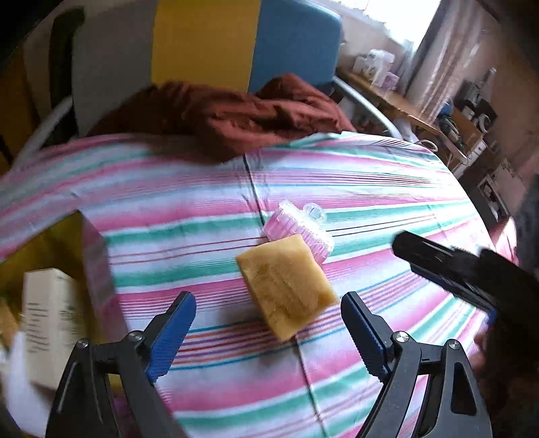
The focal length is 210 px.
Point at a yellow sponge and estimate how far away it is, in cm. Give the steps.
Location: (289, 286)
Opposite edges: (263, 244), (309, 322)
Span in the image = √((309 − 263)² + (322 − 244)²) = 91 px
Actual span ≈ 6.8 cm
Distance from the camera = focal length × actual span / span in the image = 210 × 6.8 / 91 = 15.7 cm
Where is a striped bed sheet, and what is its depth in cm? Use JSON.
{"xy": [172, 219], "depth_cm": 19.7}
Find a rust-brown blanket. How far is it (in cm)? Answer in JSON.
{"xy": [231, 123], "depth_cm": 23.7}
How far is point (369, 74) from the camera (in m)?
0.78
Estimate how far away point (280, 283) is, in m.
0.14
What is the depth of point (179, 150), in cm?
25.0
